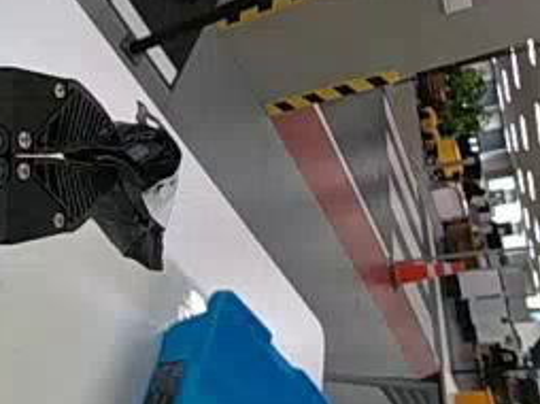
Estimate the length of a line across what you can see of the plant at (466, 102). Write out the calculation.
True size ≈ 69.6 cm
Edges: (446, 101), (482, 104)
Size in pixels = √((482 − 446)² + (104 − 101)²) = 36 px
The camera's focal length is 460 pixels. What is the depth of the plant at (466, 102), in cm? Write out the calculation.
Distance from the camera = focal length × true size / size in pixels = 460 × 69.6 / 36 = 889.3 cm
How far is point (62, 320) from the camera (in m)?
0.362
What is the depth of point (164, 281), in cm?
48.1
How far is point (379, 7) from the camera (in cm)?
223.4
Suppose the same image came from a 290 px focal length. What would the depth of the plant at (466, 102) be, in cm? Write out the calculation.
Distance from the camera = focal length × true size / size in pixels = 290 × 69.6 / 36 = 560.7 cm
